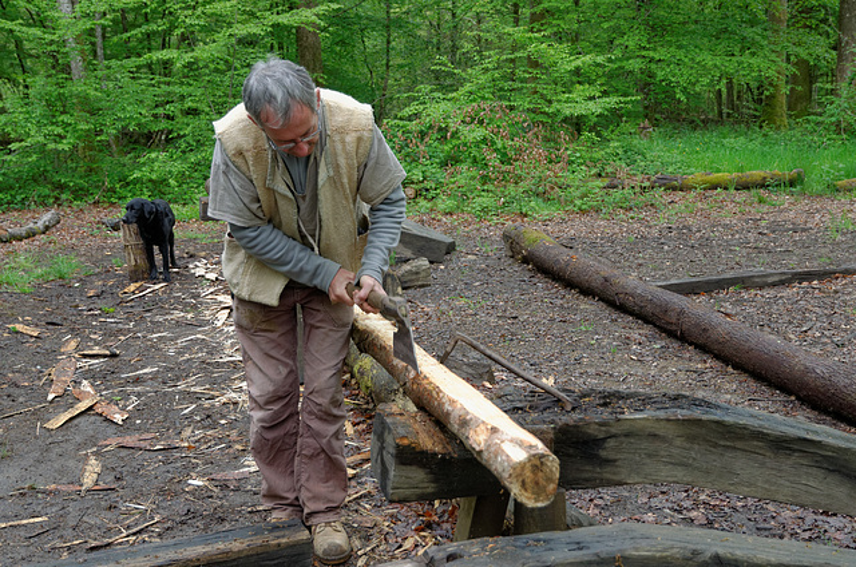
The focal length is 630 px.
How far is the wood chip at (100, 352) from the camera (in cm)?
566.0
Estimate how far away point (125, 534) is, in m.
3.027
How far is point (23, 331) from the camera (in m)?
6.125
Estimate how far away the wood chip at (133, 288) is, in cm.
769.3
